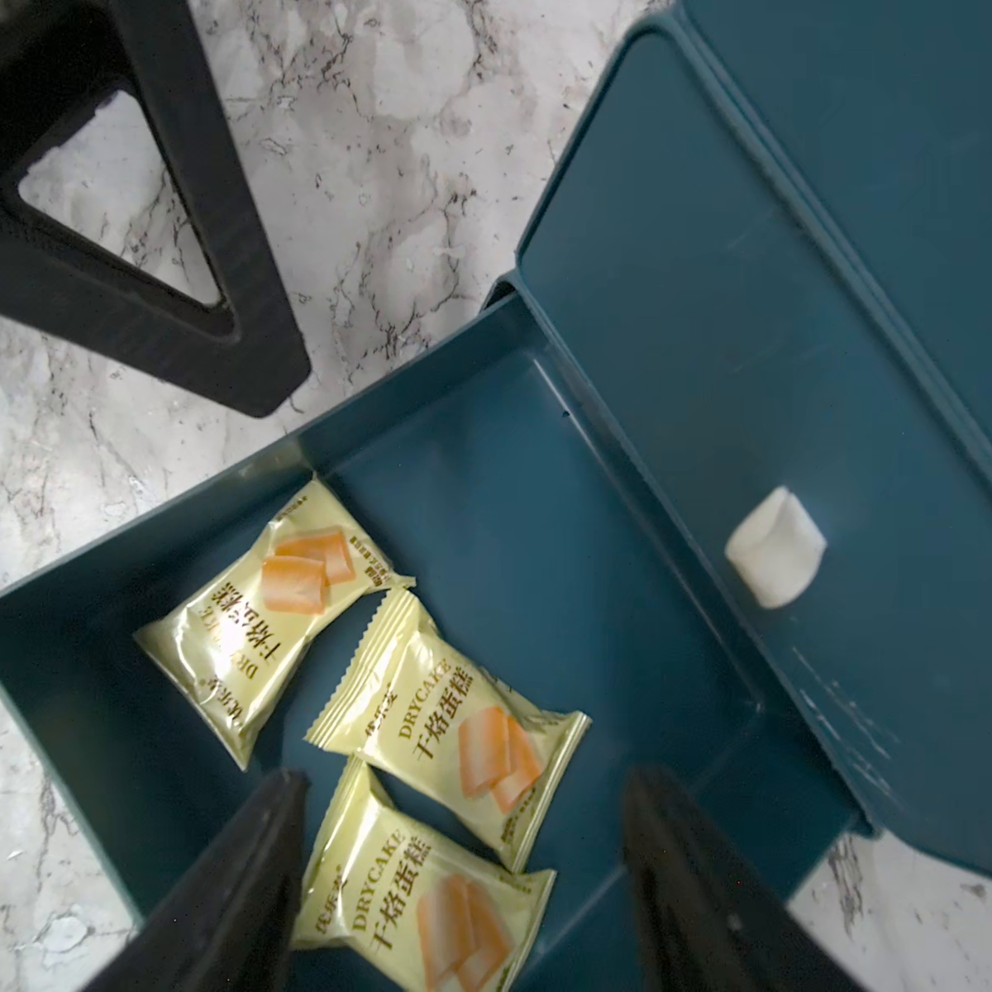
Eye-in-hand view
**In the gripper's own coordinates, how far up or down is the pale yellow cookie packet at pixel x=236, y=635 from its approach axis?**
Down: 3.1 cm

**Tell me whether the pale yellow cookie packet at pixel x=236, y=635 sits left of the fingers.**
Yes

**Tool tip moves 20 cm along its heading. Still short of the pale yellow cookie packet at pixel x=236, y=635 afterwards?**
No

